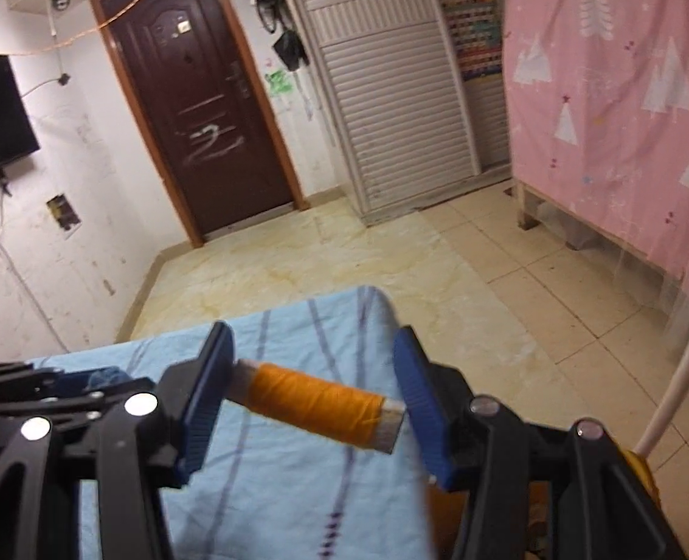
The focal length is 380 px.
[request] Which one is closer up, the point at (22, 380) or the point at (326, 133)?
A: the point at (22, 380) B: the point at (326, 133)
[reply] A
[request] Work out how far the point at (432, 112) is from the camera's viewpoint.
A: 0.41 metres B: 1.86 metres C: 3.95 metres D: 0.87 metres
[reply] B
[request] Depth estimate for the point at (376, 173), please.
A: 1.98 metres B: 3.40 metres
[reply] A
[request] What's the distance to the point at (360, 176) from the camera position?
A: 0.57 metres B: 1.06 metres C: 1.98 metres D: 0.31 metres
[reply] C
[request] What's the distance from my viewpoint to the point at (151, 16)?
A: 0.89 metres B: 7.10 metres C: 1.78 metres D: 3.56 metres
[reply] C
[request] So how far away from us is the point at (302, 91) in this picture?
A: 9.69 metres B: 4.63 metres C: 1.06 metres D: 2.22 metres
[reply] D
